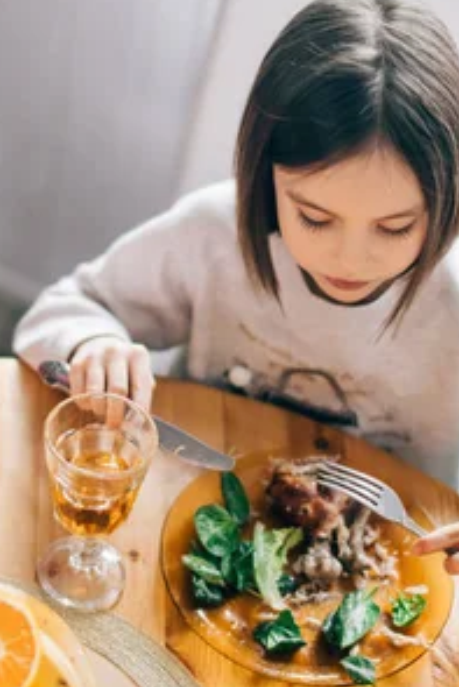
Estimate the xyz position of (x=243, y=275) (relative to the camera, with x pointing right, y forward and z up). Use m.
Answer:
(0.02, 1.46, 0.07)

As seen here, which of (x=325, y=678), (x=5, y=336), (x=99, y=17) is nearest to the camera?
(x=325, y=678)

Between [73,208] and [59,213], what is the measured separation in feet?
0.11

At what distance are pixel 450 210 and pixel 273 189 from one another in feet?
0.58

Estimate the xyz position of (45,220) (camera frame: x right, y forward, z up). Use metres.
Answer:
(-0.32, 2.29, 0.22)

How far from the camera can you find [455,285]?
1.41 meters

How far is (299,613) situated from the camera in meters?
1.16

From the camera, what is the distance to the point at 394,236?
1.24 meters

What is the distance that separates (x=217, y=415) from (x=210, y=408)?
1cm

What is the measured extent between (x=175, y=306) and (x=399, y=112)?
1.38 ft

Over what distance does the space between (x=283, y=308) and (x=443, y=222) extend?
257mm

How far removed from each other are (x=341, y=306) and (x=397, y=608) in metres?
0.38

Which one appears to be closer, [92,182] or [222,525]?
[222,525]

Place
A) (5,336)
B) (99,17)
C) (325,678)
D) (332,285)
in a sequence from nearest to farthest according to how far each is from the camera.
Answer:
(325,678) < (332,285) < (99,17) < (5,336)

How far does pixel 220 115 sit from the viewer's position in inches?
64.1

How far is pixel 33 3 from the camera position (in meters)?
2.03

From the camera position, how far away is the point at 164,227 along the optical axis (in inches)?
57.5

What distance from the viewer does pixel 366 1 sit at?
124 cm

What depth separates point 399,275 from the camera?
133 cm

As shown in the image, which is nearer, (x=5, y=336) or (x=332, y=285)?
(x=332, y=285)

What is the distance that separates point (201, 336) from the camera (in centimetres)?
151

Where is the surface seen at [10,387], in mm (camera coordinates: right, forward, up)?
(-218, 1303, -44)

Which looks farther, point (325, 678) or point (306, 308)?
point (306, 308)
